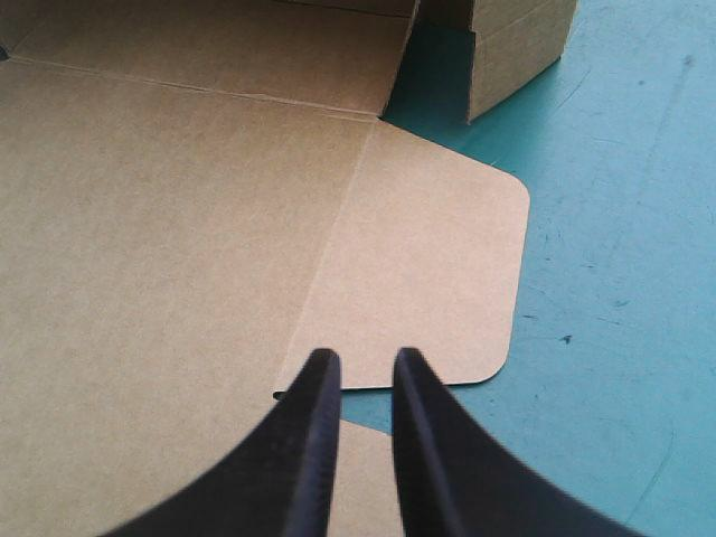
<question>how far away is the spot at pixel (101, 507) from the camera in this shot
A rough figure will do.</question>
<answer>Around 23cm.</answer>
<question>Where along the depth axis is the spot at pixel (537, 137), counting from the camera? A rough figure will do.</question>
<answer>Around 33cm.</answer>
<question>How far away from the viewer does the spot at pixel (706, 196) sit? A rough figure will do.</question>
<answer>Around 30cm.</answer>
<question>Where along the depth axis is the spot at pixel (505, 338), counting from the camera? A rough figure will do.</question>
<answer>Around 26cm.</answer>
